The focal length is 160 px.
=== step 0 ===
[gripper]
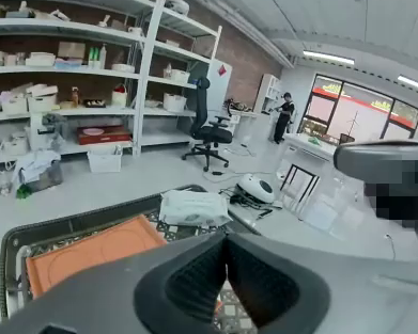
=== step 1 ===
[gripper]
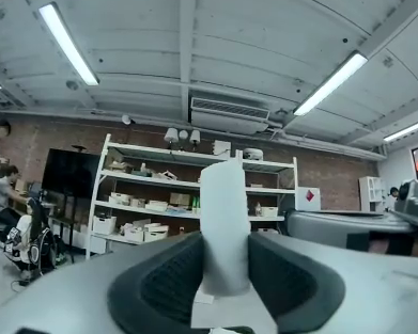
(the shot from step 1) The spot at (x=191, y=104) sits 7.8 feet from the camera.
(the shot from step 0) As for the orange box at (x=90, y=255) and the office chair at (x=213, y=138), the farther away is the office chair.
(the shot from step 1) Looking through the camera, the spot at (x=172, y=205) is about 7.9 feet away.
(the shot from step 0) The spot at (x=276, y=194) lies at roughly 6.5 feet from the camera.
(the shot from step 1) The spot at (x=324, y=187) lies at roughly 10.2 feet from the camera.
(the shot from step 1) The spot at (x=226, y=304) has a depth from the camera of 5.2 feet.
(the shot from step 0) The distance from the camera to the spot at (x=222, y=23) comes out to 8.1 feet.
